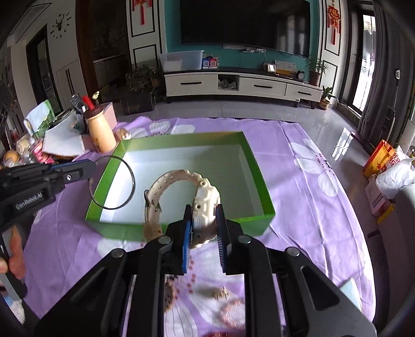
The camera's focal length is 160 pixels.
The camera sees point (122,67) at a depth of 280.2 centimetres.
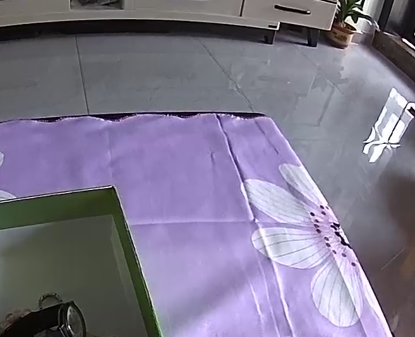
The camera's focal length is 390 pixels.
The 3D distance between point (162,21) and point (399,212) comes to 138.8 centimetres.
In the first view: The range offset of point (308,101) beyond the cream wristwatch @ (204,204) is 168.7 centimetres.
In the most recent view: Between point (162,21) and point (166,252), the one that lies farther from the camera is point (162,21).
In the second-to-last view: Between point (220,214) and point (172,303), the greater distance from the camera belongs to point (172,303).
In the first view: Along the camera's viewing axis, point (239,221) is 18.7 centimetres out.
